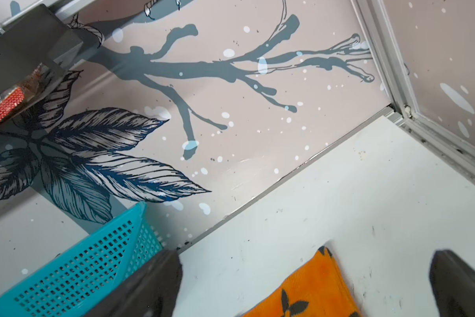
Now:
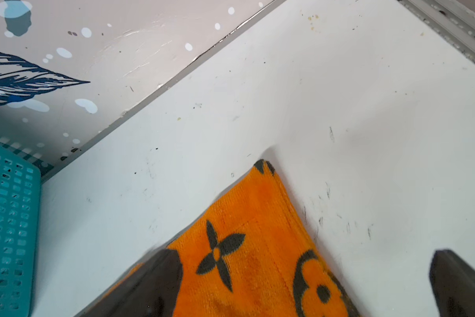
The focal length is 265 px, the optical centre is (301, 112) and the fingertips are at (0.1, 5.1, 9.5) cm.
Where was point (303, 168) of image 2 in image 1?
[352, 255]
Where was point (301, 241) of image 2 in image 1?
[349, 305]
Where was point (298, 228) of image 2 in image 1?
[348, 296]
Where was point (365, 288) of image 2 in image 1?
out of view
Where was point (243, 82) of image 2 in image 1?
[313, 194]
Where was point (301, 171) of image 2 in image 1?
[351, 257]
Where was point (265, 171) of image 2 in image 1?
[325, 254]
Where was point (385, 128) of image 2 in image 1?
[412, 228]
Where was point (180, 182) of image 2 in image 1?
[264, 264]
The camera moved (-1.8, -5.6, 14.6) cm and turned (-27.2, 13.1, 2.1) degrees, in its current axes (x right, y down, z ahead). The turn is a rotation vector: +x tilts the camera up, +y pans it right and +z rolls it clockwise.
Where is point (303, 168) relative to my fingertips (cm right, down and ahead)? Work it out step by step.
In image 1: (352, 255)
Lens distortion: small, but non-square pixels can throw off triangulation
Estimated depth ~ 25.4 cm
Right of the camera ~ 0.2 cm
Down from the camera ~ 5.0 cm
From the fingertips = (right, down, depth) - fingertips = (0.2, 5.0, 25.4) - (0.1, 5.1, 9.5) = (0.1, -0.1, 15.9) cm
Between the fingers? no
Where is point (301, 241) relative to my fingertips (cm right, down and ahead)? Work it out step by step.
In image 1: (349, 305)
Lens distortion: small
Without the rotation = (349, 305) rotated by (27.2, -13.1, -2.1) degrees = (287, 151)
Parallax in y = 151 - 241 = -90 px
Pixels from centre = 151 - 112 = 39 px
Depth = (focal length * move down - pixels from centre * move ahead) / parallax = (265 * (-5.6) - 39 * 14.6) / (-90) = (-1484 - 569.4) / (-90) = -2053.4 / (-90) = 22.8 cm
Right of the camera ~ 0.0 cm
Down from the camera ~ 10.4 cm
From the fingertips = (right, down, depth) - fingertips = (0.0, 10.4, 22.8) - (0.1, 5.1, 9.5) = (-0.1, 5.3, 13.3) cm
Between the fingers? no
